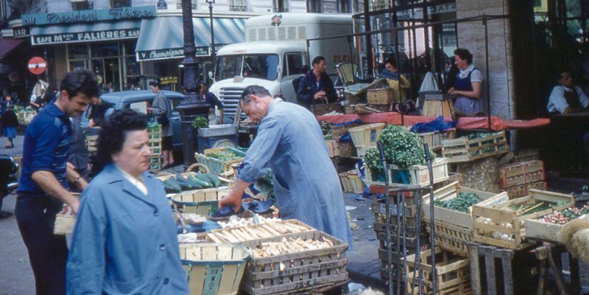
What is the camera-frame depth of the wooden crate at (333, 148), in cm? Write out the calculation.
Edge pixels: (330, 139), (334, 156)
Physical span parallel to the image plane ≈ 31.7 cm
Apparent span = √((334 − 330)² + (156 − 139)²) = 17 px
Focal length ≈ 720 px
Depth = focal length × physical span / apparent span = 720 × 31.7 / 17 = 1342.6 cm
